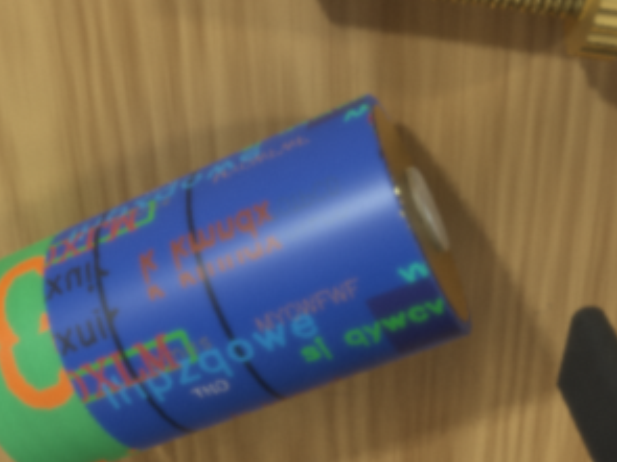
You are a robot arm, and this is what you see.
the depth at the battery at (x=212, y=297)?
5 inches
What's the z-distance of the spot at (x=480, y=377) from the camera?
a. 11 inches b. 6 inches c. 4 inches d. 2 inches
b
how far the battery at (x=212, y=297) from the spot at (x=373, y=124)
1 inch
